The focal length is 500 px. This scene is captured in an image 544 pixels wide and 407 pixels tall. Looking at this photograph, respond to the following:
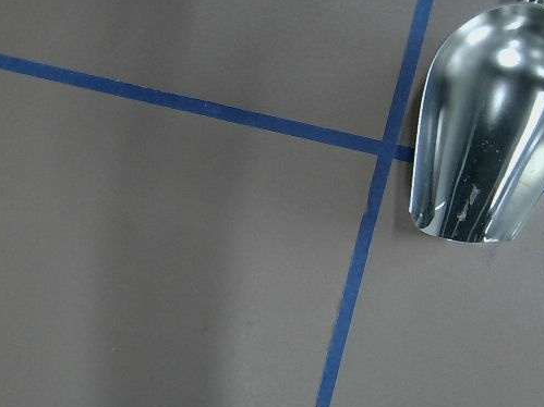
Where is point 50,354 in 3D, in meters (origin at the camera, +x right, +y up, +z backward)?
(-0.156, -0.107, -0.351)

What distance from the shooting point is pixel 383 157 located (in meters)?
0.339

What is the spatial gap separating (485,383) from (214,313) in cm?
19.1

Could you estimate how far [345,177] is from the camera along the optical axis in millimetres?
340

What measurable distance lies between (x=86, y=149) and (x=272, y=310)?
169 mm

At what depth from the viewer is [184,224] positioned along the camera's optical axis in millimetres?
344

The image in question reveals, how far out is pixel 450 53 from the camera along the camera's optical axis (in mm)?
303

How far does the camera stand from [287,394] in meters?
0.350

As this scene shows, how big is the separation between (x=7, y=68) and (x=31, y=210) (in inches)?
3.89

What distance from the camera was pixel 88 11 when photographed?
335mm

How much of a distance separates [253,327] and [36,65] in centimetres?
23.2

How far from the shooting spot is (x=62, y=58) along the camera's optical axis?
0.337 meters

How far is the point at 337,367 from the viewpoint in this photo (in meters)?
0.349

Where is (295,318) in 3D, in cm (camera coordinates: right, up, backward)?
(1.6, -7.9, -34.7)

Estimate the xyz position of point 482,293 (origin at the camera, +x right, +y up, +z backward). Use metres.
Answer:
(0.141, -0.060, -0.344)

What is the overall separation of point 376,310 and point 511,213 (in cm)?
10.6

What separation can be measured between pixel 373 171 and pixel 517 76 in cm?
10.0

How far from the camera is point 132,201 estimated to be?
1.125 feet
